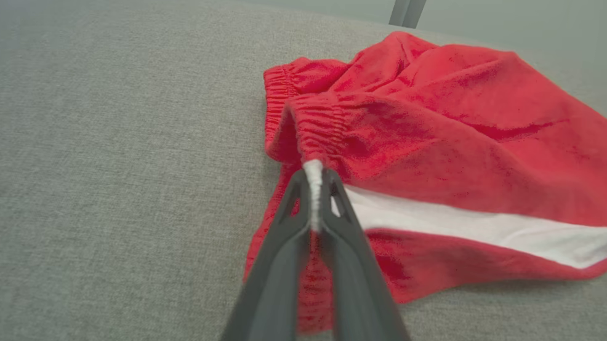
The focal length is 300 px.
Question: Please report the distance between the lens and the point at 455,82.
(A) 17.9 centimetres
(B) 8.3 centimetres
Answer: (A) 17.9 centimetres

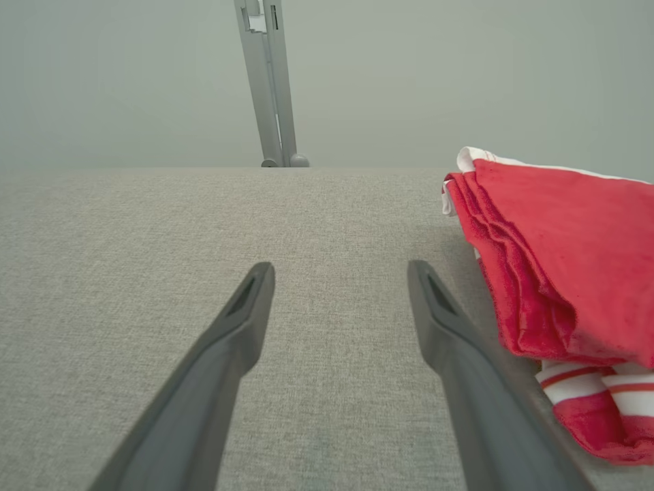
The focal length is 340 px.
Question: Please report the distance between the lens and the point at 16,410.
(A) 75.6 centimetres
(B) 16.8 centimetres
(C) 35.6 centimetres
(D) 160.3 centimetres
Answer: (B) 16.8 centimetres

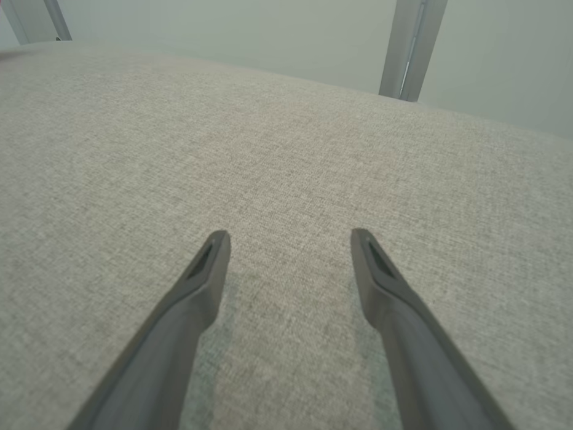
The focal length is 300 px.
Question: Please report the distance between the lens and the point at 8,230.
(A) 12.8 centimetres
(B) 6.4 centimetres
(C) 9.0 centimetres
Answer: (A) 12.8 centimetres

